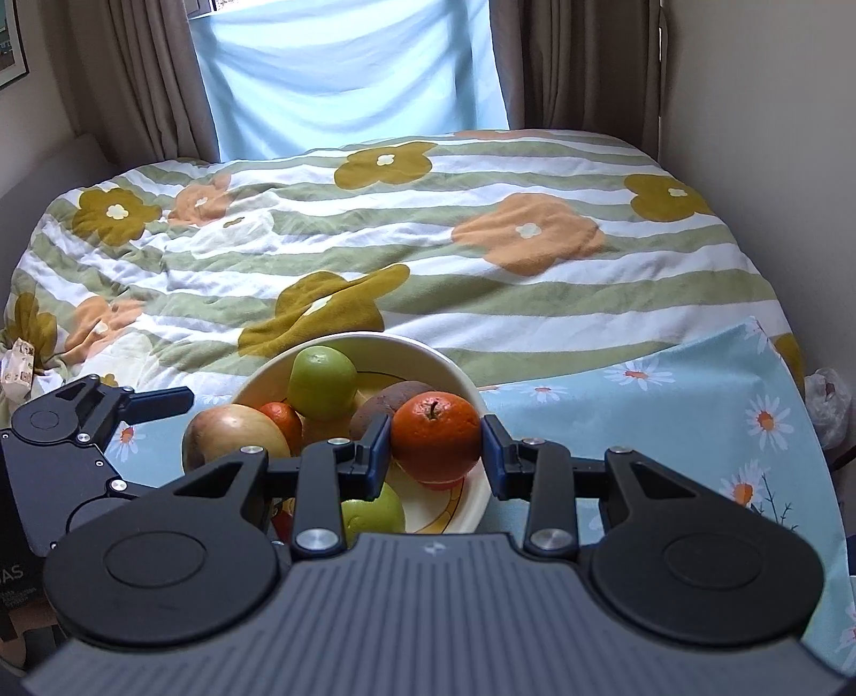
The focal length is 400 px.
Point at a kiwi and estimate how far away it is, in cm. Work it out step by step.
Position in the image: (388, 397)
Edges: (349, 428), (421, 382)
Span in pixels = sqrt((421 - 349)^2 + (428 - 382)^2) = 85 px
Actual span: about 5.6 cm
Depth = focal length * actual span / span in pixels = 400 * 5.6 / 85 = 26.4 cm
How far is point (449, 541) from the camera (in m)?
0.057
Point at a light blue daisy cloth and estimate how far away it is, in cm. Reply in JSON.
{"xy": [715, 407], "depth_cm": 25.3}
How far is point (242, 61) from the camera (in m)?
1.110
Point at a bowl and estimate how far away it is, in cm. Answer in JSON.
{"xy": [384, 358], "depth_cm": 29.8}
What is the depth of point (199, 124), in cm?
120.4
